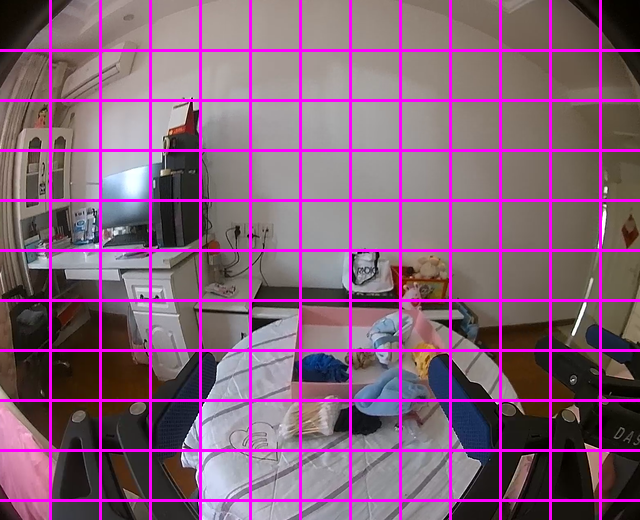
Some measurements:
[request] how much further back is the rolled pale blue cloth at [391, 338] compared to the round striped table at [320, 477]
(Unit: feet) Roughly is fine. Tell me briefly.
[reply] Just about 1 ft.
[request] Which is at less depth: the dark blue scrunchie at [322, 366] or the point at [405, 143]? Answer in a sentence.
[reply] Pretty sure it's the dark blue scrunchie at [322, 366].
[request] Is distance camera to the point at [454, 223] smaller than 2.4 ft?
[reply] No.
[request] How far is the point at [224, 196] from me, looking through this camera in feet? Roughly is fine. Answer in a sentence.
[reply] The camera is 5 ft from the point at [224, 196].
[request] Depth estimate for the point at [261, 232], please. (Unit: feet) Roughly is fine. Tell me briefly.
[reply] 5 ft.
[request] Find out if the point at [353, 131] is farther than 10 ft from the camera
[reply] No.
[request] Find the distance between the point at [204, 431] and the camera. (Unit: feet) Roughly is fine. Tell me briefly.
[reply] Somewhere near 1 ft.
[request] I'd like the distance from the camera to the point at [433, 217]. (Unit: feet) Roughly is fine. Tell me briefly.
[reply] 4 ft from the camera.
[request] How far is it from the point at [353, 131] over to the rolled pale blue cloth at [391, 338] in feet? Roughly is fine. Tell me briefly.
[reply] roughly 4 ft
